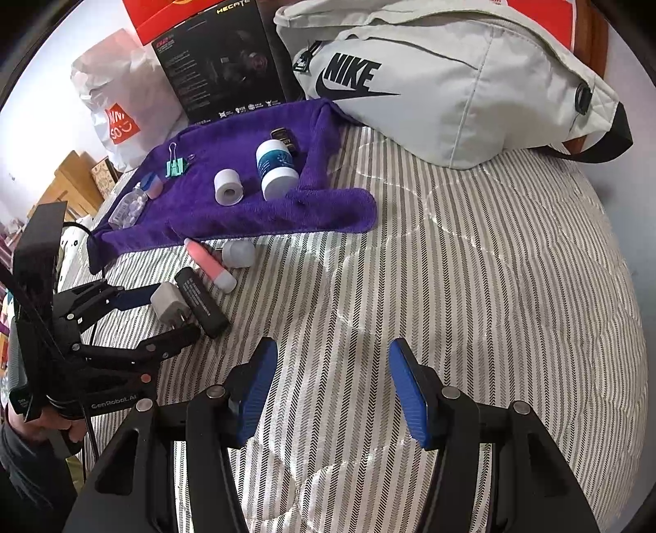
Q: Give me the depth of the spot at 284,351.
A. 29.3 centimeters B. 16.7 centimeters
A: B. 16.7 centimeters
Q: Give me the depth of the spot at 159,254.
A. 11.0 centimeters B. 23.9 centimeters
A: B. 23.9 centimeters
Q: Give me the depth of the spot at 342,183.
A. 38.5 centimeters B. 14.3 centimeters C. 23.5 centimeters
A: C. 23.5 centimeters
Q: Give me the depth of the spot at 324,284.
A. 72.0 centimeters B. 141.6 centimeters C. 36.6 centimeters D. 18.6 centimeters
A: D. 18.6 centimeters
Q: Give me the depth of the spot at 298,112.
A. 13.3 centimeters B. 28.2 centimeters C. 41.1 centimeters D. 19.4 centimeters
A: B. 28.2 centimeters
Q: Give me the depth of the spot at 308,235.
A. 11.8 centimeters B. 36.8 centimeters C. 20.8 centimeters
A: C. 20.8 centimeters
